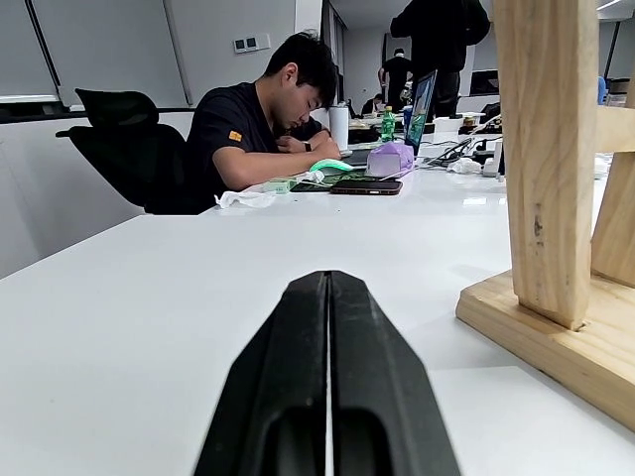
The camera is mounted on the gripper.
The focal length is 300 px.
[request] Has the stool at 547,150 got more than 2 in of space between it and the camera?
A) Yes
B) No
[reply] A) Yes
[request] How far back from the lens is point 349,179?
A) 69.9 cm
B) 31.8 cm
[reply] A) 69.9 cm
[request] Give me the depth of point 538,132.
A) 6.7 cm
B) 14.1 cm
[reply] B) 14.1 cm
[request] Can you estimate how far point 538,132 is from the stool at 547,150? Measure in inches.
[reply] 0.4 in
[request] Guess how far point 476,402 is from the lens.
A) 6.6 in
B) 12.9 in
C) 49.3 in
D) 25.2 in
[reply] A) 6.6 in
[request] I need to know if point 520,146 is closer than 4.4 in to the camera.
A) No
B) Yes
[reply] A) No
